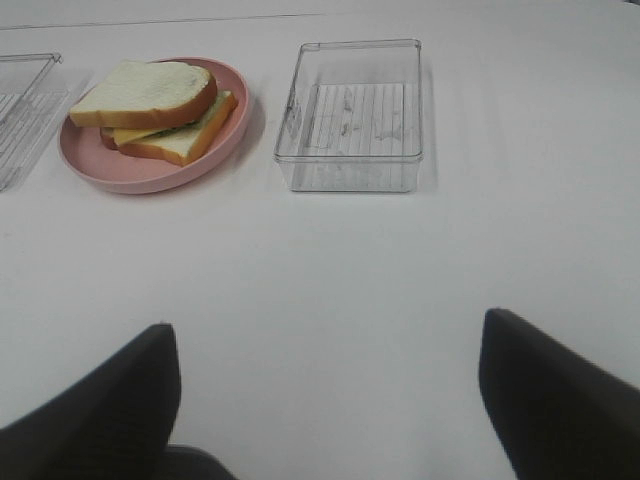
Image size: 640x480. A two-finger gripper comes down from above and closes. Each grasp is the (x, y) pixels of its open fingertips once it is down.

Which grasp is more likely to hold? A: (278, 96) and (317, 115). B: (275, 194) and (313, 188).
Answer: A

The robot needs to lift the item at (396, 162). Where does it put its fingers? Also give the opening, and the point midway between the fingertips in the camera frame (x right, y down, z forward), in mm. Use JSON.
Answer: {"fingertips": [[276, 125], [310, 121]], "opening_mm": 36, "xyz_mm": [-28, -101, 512]}

